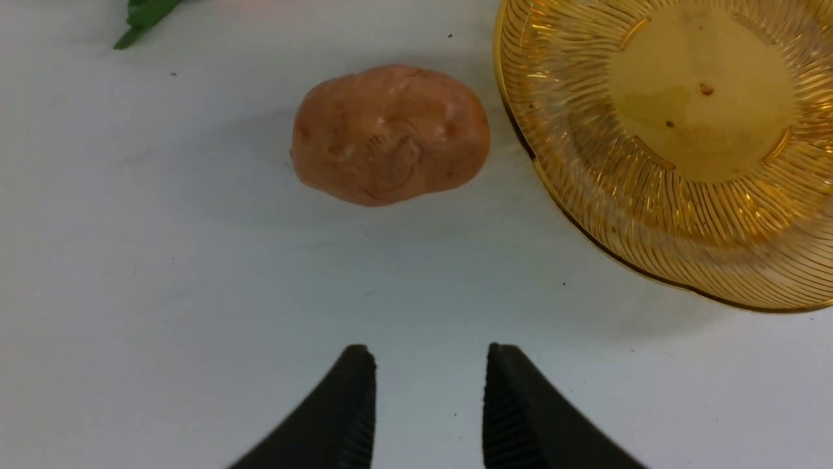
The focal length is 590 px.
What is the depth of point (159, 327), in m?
0.288
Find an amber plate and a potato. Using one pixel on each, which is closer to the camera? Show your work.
Amber plate: at (666, 93), depth: about 32.7 cm
Potato: at (392, 139), depth: about 25.3 cm
Comparison: 25.3 < 32.7
Closer to the camera: potato
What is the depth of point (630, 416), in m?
0.294
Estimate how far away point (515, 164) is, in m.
0.316
